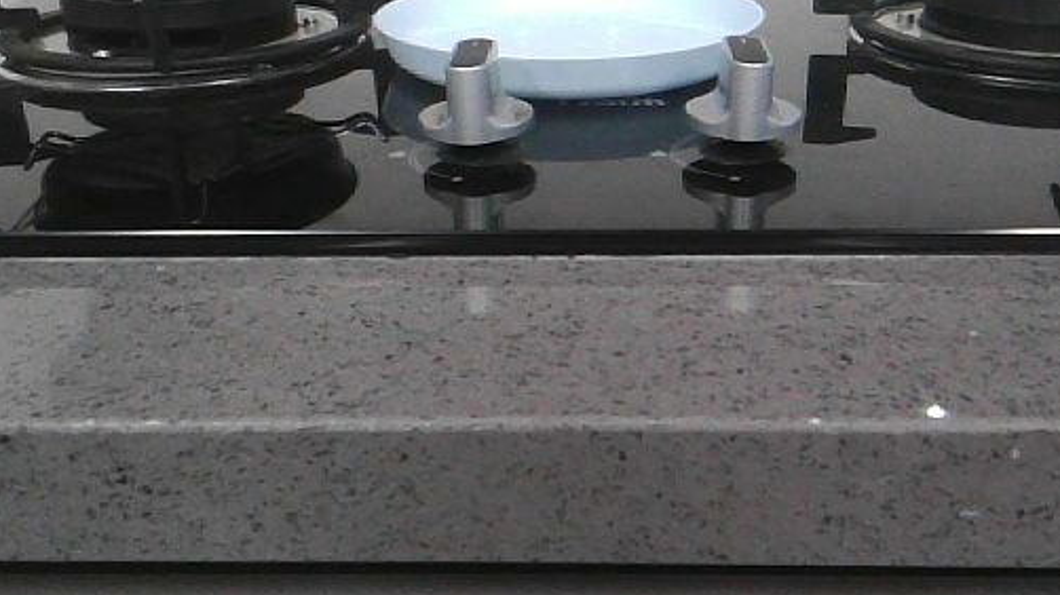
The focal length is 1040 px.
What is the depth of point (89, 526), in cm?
24.6
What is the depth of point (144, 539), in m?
0.25
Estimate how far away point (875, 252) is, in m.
0.31
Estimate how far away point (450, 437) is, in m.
0.23
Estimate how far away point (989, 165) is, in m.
0.84
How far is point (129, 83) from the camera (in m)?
0.46
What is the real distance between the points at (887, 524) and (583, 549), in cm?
7.1
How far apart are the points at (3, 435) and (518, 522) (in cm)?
11.9
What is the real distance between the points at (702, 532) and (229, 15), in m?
0.36
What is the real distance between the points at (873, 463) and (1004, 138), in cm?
67.0
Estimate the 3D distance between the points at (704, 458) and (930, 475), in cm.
5.2
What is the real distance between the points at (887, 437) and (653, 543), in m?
0.06
